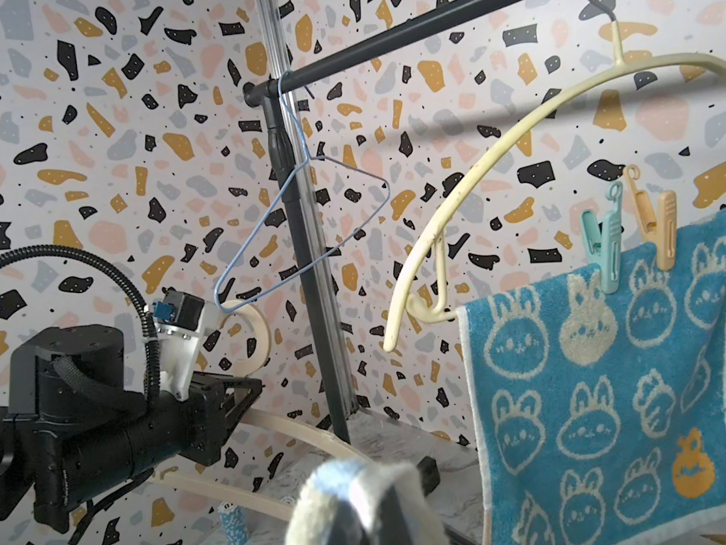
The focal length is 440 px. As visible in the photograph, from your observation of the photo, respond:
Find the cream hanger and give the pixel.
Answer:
(564, 102)

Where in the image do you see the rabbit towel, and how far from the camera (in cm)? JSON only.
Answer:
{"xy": [605, 421], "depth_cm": 34.3}

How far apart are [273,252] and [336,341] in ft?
0.86

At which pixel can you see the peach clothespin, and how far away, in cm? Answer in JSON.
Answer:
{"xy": [660, 229], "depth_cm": 31.0}

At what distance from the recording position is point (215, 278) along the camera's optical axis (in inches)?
35.88

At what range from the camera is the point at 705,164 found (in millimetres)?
531

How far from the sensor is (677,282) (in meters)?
0.32

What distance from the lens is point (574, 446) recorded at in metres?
0.35

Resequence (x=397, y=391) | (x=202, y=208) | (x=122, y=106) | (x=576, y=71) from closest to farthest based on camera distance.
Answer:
(x=576, y=71)
(x=122, y=106)
(x=202, y=208)
(x=397, y=391)

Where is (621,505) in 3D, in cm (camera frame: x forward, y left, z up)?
(36.8, -21.5, -17.9)

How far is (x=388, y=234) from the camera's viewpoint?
91.8 centimetres

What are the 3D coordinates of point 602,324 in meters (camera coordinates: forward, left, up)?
(0.326, -0.179, -0.036)

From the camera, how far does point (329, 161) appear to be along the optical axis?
965 mm

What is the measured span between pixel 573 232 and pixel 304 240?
0.41 m

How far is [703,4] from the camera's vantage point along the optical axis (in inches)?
19.32

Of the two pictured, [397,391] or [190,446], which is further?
[397,391]

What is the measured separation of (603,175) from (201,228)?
2.364ft

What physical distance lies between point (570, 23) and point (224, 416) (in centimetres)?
63.3

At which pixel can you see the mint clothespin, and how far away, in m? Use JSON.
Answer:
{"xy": [602, 238], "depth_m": 0.313}

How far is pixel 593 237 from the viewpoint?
1.076 feet

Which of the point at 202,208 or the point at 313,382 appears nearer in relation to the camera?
the point at 202,208
